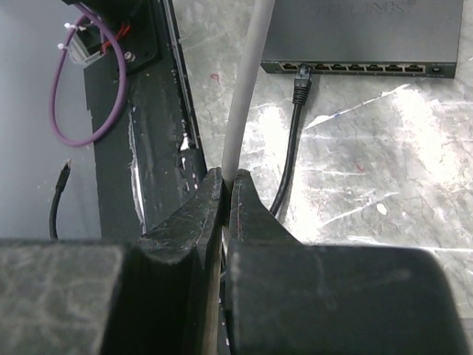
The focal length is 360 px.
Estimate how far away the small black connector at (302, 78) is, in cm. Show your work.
Real size ≈ 3.5 cm
Endpoints: (300, 104), (304, 64)
Apparent size = √((304 − 300)² + (104 − 64)²) = 40 px
Depth = focal length × real size / apparent size = 360 × 3.5 / 40 = 31.5 cm
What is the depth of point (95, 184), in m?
0.39
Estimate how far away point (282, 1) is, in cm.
33.6
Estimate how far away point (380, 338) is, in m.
0.03
